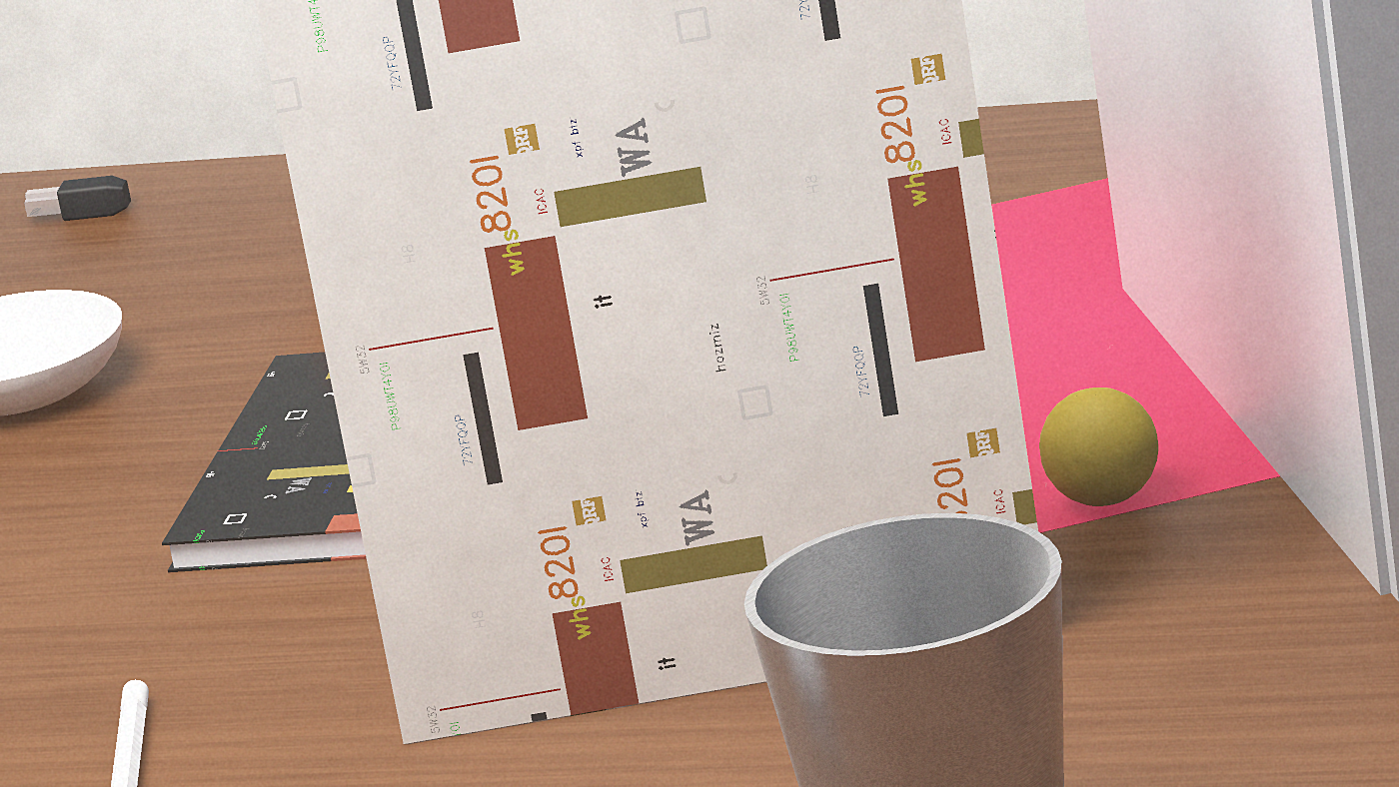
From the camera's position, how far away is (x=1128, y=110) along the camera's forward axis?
72.48 inches

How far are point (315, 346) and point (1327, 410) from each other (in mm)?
479

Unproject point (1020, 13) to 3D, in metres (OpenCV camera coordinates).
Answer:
(0.147, -0.174, 2.372)

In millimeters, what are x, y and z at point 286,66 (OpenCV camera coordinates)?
(-125, -99, 1569)

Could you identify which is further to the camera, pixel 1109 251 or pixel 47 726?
pixel 1109 251

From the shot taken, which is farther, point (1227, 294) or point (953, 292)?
point (1227, 294)

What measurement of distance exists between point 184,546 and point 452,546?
203 millimetres

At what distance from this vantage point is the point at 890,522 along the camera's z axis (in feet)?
4.869

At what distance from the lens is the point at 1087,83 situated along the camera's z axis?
2379 millimetres

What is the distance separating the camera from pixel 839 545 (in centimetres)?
148.2

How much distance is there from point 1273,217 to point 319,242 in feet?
1.026

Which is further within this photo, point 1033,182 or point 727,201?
point 1033,182

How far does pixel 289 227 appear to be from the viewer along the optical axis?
2114 mm

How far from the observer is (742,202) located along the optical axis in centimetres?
159.6

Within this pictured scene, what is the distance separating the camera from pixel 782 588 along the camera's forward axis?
1.471 metres

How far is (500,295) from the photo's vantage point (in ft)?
5.254

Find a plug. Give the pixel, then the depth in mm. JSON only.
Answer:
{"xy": [80, 199], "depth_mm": 2156}

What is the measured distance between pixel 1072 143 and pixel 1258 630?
0.459 meters
